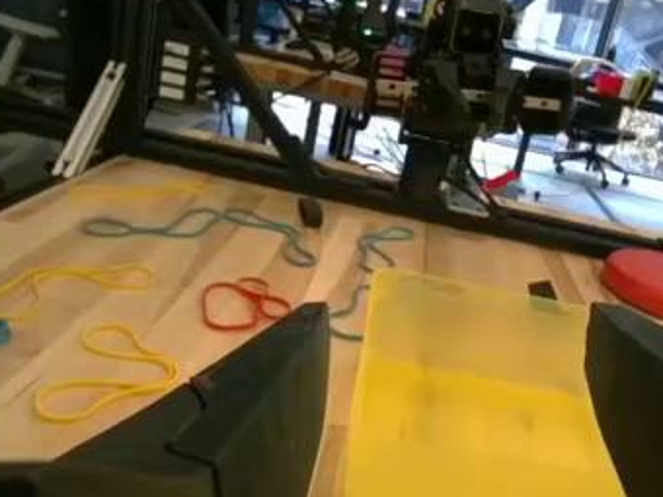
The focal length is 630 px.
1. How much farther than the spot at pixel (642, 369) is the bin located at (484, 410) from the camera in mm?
approximately 336 mm
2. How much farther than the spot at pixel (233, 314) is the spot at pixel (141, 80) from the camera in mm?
approximately 287 mm
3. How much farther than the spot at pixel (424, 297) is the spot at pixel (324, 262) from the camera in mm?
approximately 177 mm
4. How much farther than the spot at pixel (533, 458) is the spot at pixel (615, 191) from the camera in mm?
approximately 3199 mm
